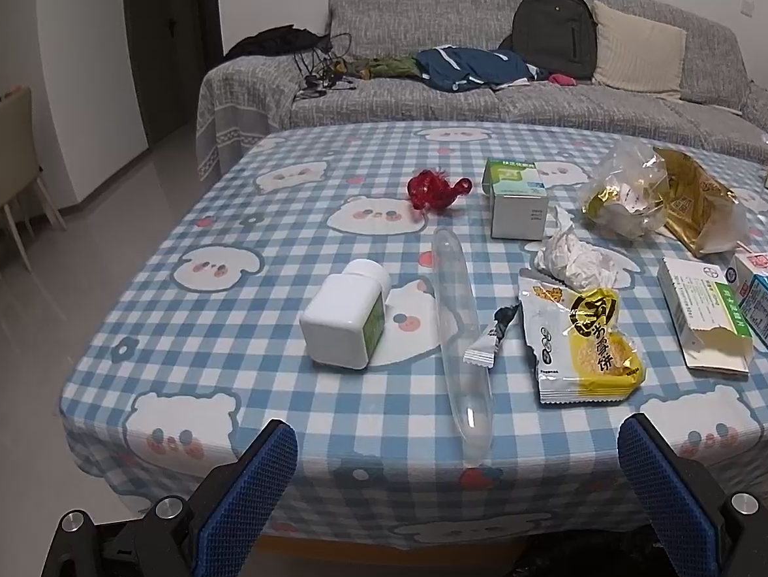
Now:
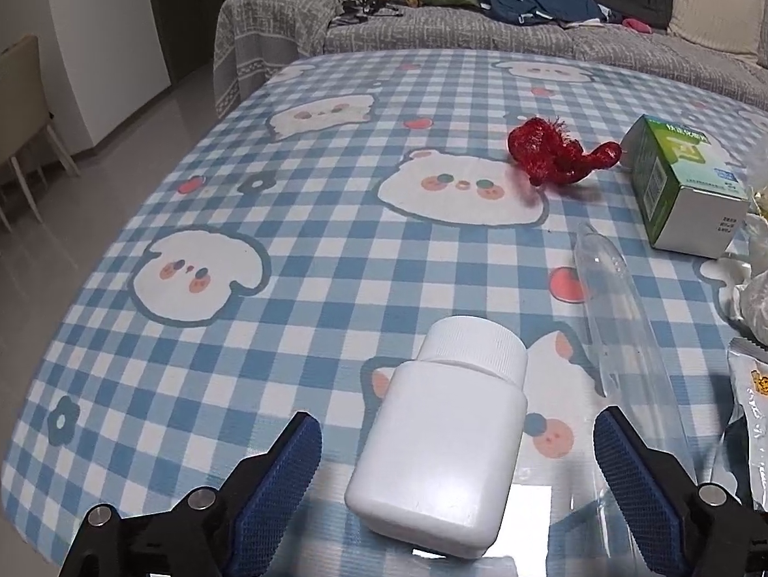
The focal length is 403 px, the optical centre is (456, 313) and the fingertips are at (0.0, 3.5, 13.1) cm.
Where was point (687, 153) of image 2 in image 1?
[510, 176]
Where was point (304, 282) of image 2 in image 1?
[284, 267]
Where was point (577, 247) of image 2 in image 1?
[436, 239]
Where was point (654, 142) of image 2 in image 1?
[488, 173]
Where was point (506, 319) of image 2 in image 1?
[391, 276]
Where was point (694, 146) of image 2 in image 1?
[519, 171]
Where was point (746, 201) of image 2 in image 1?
[545, 197]
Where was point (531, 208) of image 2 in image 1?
[416, 224]
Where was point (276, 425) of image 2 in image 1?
[268, 328]
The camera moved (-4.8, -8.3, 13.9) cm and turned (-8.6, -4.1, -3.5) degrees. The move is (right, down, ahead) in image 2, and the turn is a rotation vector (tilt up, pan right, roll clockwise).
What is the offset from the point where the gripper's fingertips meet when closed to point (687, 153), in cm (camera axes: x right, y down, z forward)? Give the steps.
In image 1: (510, 176)
Lens distortion: too large to triangulate
Depth by eye: about 18.6 cm
Right of the camera: about 13.0 cm
Down from the camera: about -9.0 cm
From the fingertips = (right, down, depth) - fingertips = (13.0, -9.0, 18.6) - (0.0, 3.5, 13.1) = (13.0, -12.5, 5.5) cm
Between the fingers? no
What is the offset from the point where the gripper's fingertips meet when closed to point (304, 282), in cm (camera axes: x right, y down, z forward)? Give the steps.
In image 1: (284, 267)
Lens distortion: too large to triangulate
Depth by eye: about 18.7 cm
Right of the camera: about -7.5 cm
Down from the camera: about -1.5 cm
From the fingertips = (right, down, depth) - fingertips = (-7.5, -1.5, 18.7) - (0.0, 3.5, 13.1) = (-7.5, -5.0, 5.6) cm
Between the fingers? no
